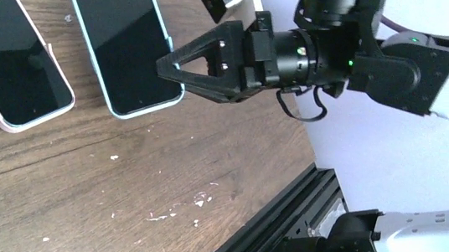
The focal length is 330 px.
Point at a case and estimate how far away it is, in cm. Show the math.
Position in the image: (123, 38)
Endpoints: (88, 47), (162, 23)
Size in the image = √((162 - 88)² + (47 - 23)²) = 78 px
Real size ≈ 7.6 cm
Distance = focal length × real size / size in the image = 330 × 7.6 / 78 = 32.2 cm
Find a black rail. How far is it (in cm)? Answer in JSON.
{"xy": [248, 247], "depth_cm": 47.0}
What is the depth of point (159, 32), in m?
0.317
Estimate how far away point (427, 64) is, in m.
0.276
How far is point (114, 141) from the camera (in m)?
0.346
